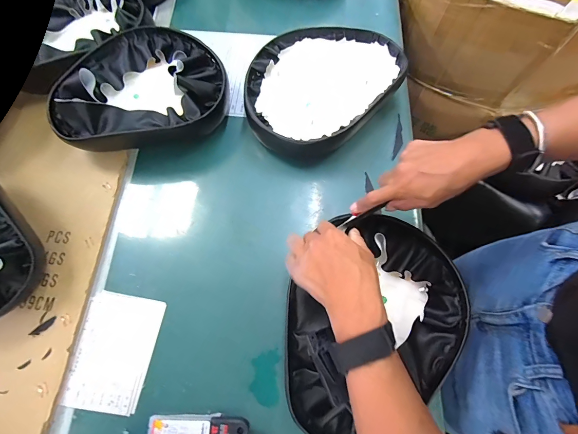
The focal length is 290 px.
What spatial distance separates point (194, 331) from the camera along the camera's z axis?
432mm

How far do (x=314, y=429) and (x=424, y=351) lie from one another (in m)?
0.160

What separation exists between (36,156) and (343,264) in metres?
0.570

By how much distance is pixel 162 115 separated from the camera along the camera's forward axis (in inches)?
19.24

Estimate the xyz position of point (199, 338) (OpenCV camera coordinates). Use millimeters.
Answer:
(-131, 178, 429)

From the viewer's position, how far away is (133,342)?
1.406 feet

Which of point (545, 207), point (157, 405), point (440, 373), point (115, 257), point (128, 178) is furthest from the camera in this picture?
point (545, 207)

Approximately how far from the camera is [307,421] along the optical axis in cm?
34.1

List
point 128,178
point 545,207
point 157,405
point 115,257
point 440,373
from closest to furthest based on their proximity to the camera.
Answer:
point 440,373 → point 157,405 → point 115,257 → point 128,178 → point 545,207

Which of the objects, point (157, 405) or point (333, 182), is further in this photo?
point (333, 182)

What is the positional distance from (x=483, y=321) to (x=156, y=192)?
54.2 centimetres

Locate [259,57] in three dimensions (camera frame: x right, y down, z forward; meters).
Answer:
(-0.050, -0.276, 0.505)

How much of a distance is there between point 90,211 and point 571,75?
3.407 ft

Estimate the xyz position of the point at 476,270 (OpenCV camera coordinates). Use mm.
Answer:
(308, 88, 480)

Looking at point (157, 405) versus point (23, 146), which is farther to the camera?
point (23, 146)

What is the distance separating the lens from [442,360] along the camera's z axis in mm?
347

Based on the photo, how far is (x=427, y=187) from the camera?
322 millimetres

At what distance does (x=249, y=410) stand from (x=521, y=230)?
2.477 feet

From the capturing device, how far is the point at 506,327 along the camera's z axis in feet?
1.168

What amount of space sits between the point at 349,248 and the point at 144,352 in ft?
1.113

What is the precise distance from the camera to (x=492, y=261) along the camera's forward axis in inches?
18.15

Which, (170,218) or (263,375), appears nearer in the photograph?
(263,375)

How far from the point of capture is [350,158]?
0.512 meters
